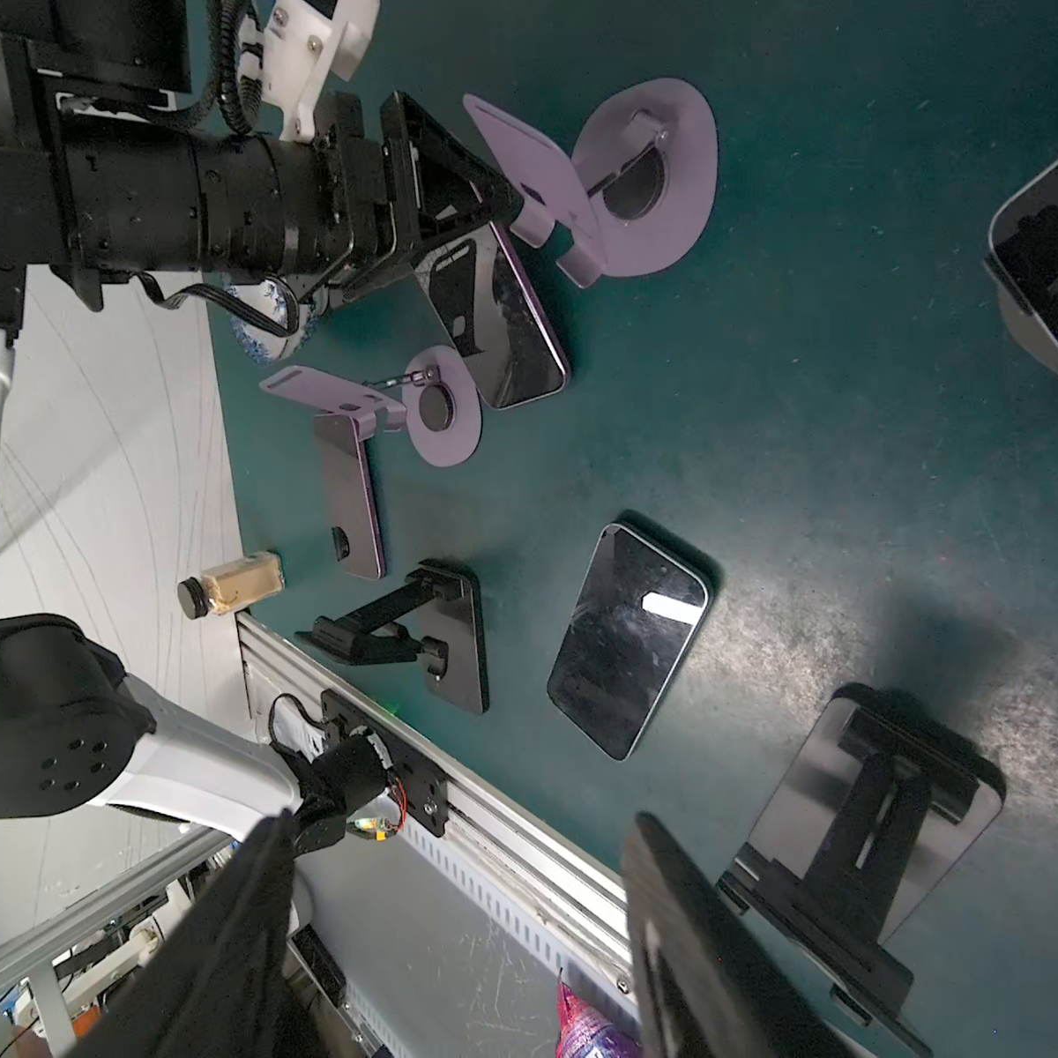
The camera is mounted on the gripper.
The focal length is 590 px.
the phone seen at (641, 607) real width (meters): 0.070
